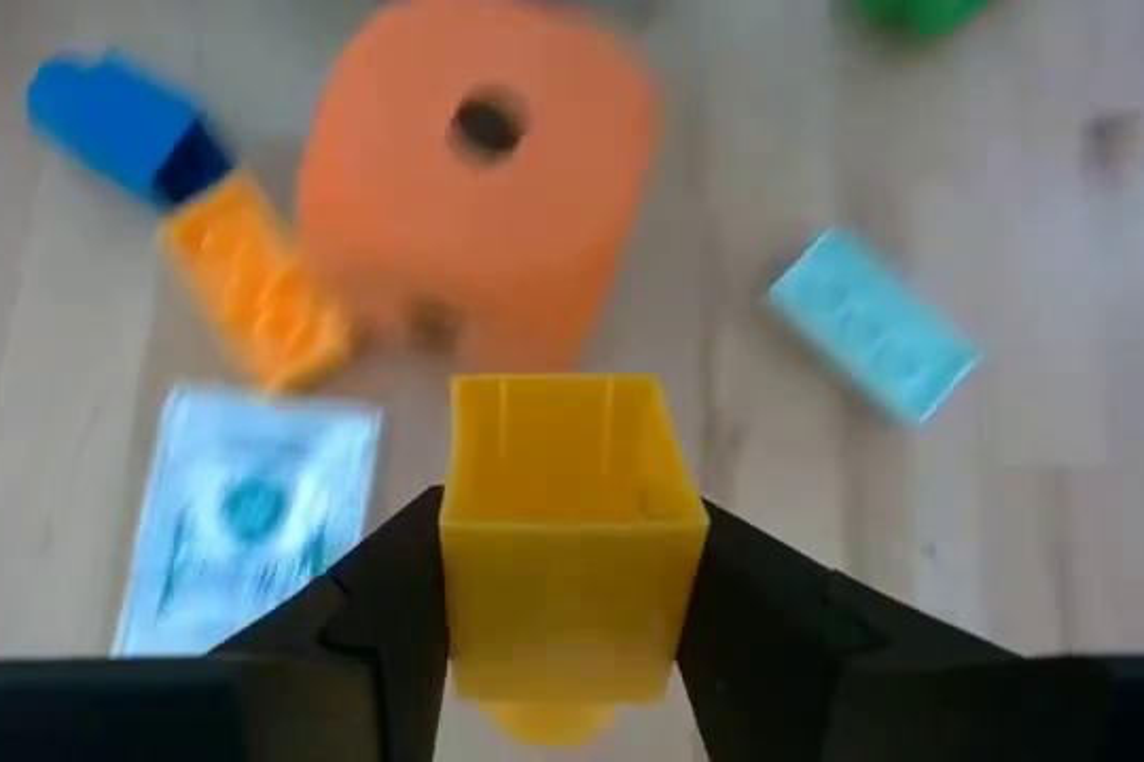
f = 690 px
The way the pale teal block at (871, 318) must go, vertically in the frame, to land at the blue block at (119, 128) is up.
Left/right direction to push the white picture card at (259, 519) to the orange dotted die at (479, 180): right.
Horizontally in the image, the blue block at (119, 128) is, relative to the orange dotted die at (479, 180), to the left.
Vertical direction in the photo, the white picture card at (259, 519) to the orange block at (253, 297): up.
The pale teal block at (871, 318) lies, in relation to the orange dotted die at (479, 180), on the right side of it in the image.
The vertical direction in the picture that takes the orange block at (253, 297) to the orange dotted die at (479, 180) is up.
For the orange block at (253, 297) to be centred across the width of the image, it must move to the right.
